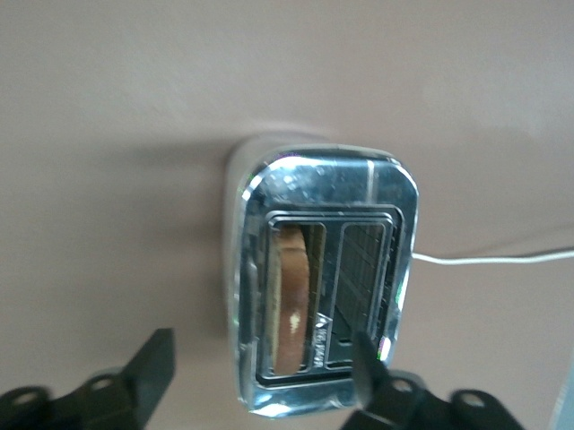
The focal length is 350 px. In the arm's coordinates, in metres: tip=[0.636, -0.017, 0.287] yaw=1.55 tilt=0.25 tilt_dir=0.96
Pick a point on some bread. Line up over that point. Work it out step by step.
Bread: pixel (292, 299)
Where the gripper would land: (243, 258)
Gap right in the image: about 0.028 m
Gap up in the image: about -0.016 m
Image right, in the arm's axes = (cos(yaw), sin(yaw)) = (cos(1.55), sin(1.55)) = (0.021, 1.000)
Image up, in the arm's axes = (-sin(yaw), cos(yaw)) = (-1.000, 0.021)
Move = gap right * image right + gap up * image up = 0.028 * (0.021, 1.000) + (-0.016) * (-1.000, 0.021) = (0.017, 0.028) m
Goal = tip + move = (0.636, -0.017) + (0.017, 0.028) = (0.653, 0.011) m
Distance to move = sqrt(0.017^2 + 0.028^2) = 0.033 m
Lined up to begin with (within 0.02 m)? 0.033 >= 0.02, so no
